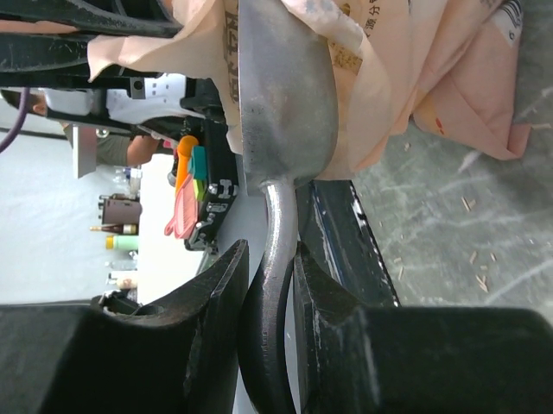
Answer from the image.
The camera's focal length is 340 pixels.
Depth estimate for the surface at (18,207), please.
I'd estimate 250.2 cm.
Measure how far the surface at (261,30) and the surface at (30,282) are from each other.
That's roughly 274.6 cm.
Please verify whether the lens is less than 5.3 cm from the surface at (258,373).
nope
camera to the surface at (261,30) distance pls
Close to 12.2 cm.
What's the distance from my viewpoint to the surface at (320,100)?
12.9 cm, roughly.
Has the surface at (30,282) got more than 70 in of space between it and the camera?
yep
